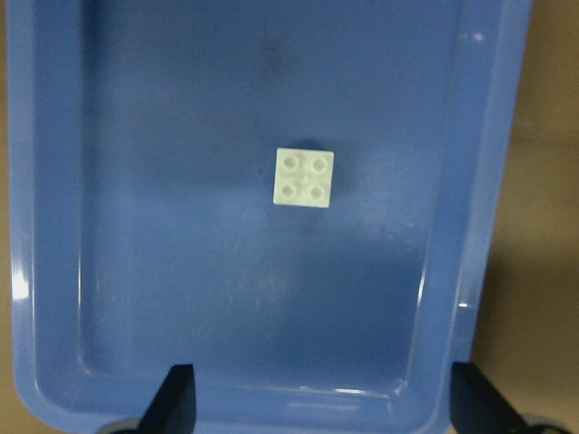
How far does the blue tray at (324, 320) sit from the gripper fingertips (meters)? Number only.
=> 0.127
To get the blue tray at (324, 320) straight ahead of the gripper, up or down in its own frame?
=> down
